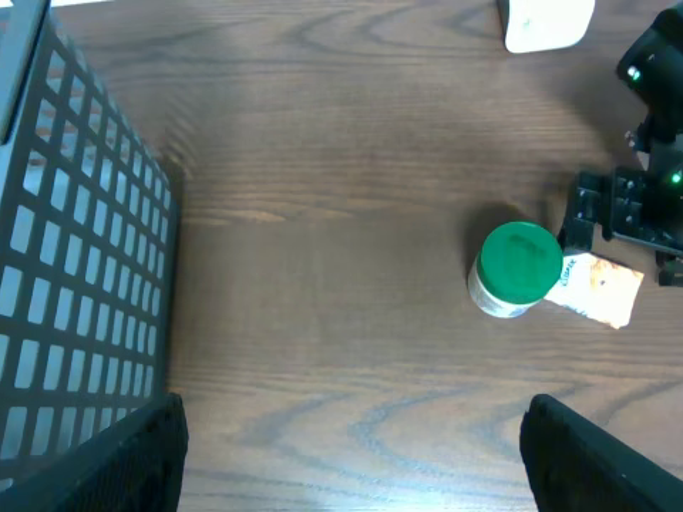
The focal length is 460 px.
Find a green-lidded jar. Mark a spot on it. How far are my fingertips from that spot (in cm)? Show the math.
Where the fingertips would meet: pixel (345, 420), depth ≈ 9.5 cm
Green-lidded jar: pixel (515, 270), depth ≈ 36.8 cm
Forward = object depth − fingertip depth = 36.8 − 9.5 = 27.3 cm
Right of the fingertips ≈ 13.3 cm
Down from the fingertips ≈ -2.2 cm
Straight-line distance = √(forward² + right² + down²) = √(27.3² + 13.3² + (-2.2)²) = 30.4 cm
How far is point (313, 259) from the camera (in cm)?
48.0
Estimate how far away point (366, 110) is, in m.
0.529
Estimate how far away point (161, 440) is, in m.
0.088
